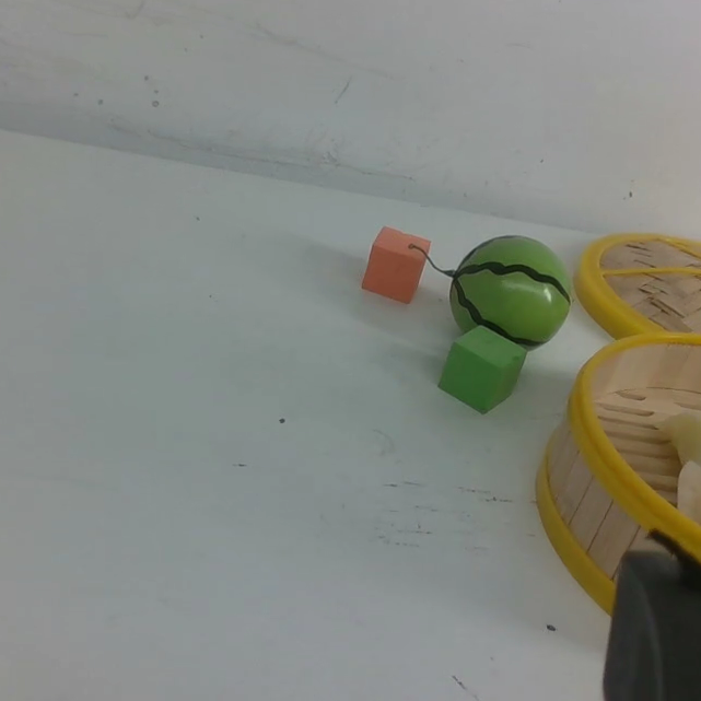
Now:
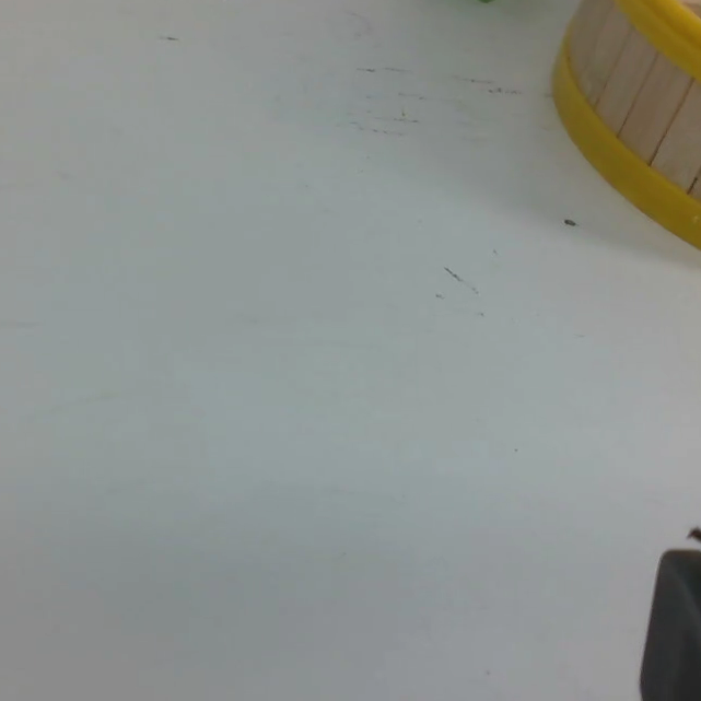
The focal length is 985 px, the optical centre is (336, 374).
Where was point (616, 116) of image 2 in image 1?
[585, 537]
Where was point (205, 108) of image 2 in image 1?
[266, 530]
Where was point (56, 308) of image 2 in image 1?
out of view
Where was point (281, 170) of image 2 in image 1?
[325, 586]
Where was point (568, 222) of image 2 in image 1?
[549, 627]
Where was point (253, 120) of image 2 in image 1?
[303, 539]
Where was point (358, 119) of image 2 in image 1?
[383, 534]
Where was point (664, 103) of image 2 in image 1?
[620, 537]
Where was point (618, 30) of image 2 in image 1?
[583, 473]
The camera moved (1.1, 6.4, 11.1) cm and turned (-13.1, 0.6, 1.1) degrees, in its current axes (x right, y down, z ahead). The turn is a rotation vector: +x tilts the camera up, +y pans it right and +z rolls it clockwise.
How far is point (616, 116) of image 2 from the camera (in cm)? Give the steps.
Match in image 1: (585, 537)
Lens distortion: small
With the camera's turn undone = (585, 537) rotated by (13.1, -0.6, -1.1) degrees = (572, 305)
Shift in y = 305 − 116 = 189 px
Pixels from centre = 305 − 374 = -69 px
Depth = (focal length × move down − pixels from centre × move ahead) / shift = (985 × 6.4 − (-69) × 11.1) / 189 = (6304 − (-765.9)) / 189 = 7069.9 / 189 = 37.4 cm
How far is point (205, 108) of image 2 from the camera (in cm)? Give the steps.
Match in image 1: (266, 530)
Lens distortion: small
With the camera's turn undone = (266, 530) rotated by (13.1, -0.6, -1.1) degrees = (257, 305)
Shift in y = 305 − 108 = 197 px
Pixels from centre = 305 − 374 = -69 px
Depth = (focal length × move down − pixels from centre × move ahead) / shift = (985 × 6.4 − (-69) × 11.1) / 197 = (6304 − (-765.9)) / 197 = 7069.9 / 197 = 35.9 cm
